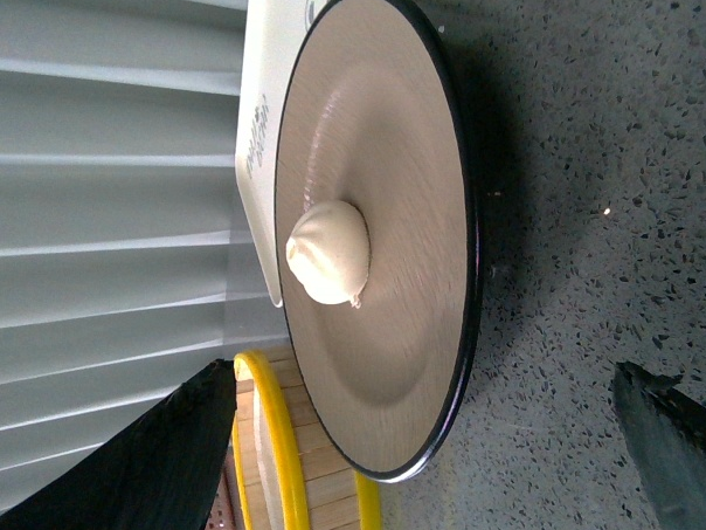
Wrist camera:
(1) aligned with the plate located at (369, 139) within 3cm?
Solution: yes
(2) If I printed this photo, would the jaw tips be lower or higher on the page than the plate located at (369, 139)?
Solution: lower
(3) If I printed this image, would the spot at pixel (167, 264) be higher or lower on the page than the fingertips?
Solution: higher
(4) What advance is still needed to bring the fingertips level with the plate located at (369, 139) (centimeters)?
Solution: 16.7cm
